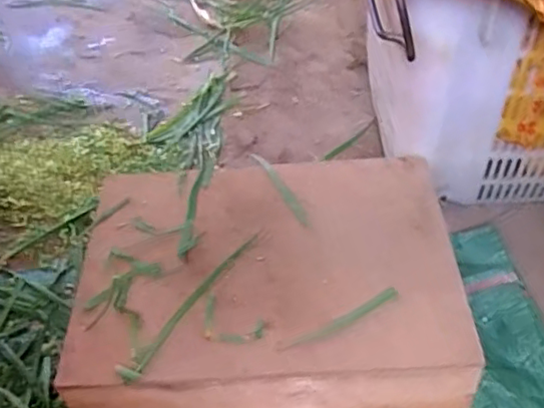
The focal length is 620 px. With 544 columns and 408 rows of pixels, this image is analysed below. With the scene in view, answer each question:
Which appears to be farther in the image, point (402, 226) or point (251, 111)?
point (251, 111)

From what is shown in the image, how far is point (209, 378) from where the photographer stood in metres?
0.529

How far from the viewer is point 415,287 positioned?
22.67 inches

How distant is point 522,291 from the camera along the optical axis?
0.703 m

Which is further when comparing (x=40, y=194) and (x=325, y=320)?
(x=40, y=194)

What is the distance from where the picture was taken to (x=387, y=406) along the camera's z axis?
1.877 ft

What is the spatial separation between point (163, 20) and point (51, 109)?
1.040 feet

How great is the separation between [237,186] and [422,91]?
227mm

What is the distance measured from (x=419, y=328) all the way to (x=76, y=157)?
58.7 cm

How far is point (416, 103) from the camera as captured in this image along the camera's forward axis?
0.688 m

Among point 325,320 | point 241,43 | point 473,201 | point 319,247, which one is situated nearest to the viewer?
point 325,320

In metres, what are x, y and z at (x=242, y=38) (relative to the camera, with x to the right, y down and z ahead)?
(-0.053, -0.303, 1.133)

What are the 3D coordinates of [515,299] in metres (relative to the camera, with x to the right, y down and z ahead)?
(0.275, 0.108, 0.699)

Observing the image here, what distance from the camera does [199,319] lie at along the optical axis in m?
0.567

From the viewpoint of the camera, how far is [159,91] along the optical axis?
1048mm

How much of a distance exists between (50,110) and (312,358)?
71.3 cm

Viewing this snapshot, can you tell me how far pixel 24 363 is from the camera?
0.697 metres

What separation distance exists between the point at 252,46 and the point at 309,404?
711 mm

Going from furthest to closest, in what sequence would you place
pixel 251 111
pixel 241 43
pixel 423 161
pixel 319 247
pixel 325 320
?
pixel 241 43 > pixel 251 111 > pixel 423 161 > pixel 319 247 > pixel 325 320

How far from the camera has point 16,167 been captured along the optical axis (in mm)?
914

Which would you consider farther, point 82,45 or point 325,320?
point 82,45

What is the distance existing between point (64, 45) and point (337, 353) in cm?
92.8

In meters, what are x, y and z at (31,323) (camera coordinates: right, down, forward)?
(-0.286, 0.142, 0.738)
